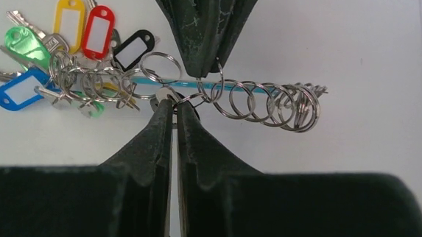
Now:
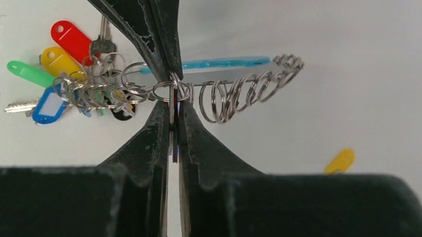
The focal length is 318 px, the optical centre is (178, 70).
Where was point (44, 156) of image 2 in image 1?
out of view
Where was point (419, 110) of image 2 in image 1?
[367, 154]
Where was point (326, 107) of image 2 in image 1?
[290, 153]
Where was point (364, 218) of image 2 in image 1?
on the gripper
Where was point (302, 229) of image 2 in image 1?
on the gripper
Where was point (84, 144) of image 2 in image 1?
hidden
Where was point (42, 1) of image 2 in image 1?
out of view
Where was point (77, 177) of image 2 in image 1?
on the gripper
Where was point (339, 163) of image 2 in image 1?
hidden
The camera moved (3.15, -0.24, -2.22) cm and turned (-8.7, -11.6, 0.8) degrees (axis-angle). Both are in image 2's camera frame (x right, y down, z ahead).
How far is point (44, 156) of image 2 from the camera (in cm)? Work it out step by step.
In image 1: out of view, so can't triangulate
Depth ≈ 27.7 cm
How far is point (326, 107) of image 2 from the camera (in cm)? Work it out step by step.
In image 1: (290, 153)
Lens distortion: small
Corrected for the turn = (290, 153) rotated by (8.7, 11.6, -0.8) degrees = (365, 106)
Parallax in x = 365 - 326 = 39 px
Pixels from centre = 365 - 178 = 187 px
Depth = (focal length × move right - pixels from centre × move ahead) / parallax = (318 × 3.15 - 187 × (-2.22)) / 39 = (1001.7 - (-415.14)) / 39 = 1416.84 / 39 = 36.3 cm
